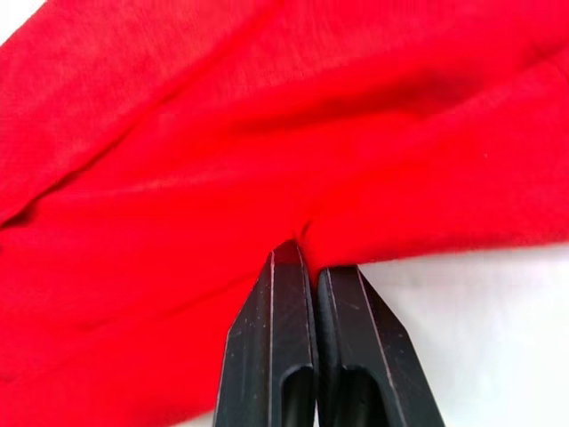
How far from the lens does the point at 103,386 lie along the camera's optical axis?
123 millimetres

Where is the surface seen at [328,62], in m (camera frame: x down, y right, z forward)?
(-0.041, 0.012, 0.095)

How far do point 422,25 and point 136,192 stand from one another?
101mm

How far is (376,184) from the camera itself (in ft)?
0.271

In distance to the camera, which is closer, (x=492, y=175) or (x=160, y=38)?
(x=492, y=175)

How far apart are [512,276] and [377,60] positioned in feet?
0.200

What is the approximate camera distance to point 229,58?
0.114m

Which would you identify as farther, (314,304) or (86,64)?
(86,64)

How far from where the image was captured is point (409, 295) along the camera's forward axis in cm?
8.4

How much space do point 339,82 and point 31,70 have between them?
0.130 meters

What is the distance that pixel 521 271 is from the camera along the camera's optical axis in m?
0.079

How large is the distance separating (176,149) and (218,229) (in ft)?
0.102

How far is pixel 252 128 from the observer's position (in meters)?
0.108

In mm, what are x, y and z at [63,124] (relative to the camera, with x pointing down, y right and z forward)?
(-34, -87, 136)

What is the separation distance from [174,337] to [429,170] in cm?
9.2

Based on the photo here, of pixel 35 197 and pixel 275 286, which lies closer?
pixel 275 286

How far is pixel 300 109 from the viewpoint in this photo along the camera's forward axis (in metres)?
0.100

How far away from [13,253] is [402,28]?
160mm

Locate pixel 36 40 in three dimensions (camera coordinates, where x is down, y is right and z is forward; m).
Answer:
(-0.069, -0.102, 0.140)

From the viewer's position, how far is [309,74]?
9.8 cm

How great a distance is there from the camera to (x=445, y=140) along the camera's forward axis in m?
0.079
